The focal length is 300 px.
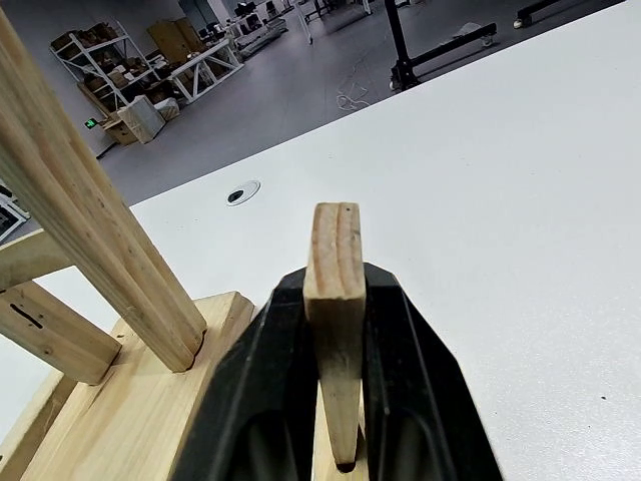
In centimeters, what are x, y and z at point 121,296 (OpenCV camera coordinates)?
(-11.7, 2.3, 16.8)

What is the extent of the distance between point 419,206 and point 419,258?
61mm

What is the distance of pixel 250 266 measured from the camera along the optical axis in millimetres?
315

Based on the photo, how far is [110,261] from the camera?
158mm

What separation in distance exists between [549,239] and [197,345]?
0.834 feet

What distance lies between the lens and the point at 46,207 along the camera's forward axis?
0.448 ft

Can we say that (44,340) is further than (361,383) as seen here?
Yes

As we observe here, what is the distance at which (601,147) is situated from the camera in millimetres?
241

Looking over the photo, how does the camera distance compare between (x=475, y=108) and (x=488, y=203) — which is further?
(x=475, y=108)

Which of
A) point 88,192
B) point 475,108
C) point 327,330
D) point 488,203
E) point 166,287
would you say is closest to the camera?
point 327,330

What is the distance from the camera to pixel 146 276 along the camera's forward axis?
179 mm

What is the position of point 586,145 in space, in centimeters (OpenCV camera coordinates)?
(20.7, -9.0, 24.8)

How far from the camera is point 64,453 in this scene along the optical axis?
0.684 ft

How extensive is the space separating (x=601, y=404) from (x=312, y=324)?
160mm

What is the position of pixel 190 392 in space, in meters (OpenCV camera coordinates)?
(-0.093, 0.090, 0.198)

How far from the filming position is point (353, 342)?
0.072 m

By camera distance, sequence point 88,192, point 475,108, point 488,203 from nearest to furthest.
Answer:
point 88,192, point 488,203, point 475,108

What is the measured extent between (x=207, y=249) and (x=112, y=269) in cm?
21.8

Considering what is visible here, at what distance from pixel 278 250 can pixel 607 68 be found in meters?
0.383

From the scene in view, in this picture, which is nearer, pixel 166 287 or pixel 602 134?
pixel 166 287

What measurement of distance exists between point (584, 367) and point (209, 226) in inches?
15.76

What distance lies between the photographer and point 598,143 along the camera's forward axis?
245mm

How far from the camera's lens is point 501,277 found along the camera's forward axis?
0.203 metres
